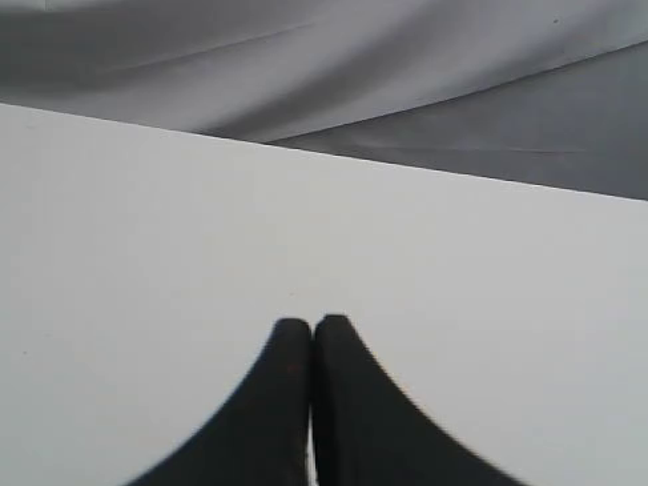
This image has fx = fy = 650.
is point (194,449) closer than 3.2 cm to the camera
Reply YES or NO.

NO.

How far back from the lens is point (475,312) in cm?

47.9

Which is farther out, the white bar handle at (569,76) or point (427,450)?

Not visible.

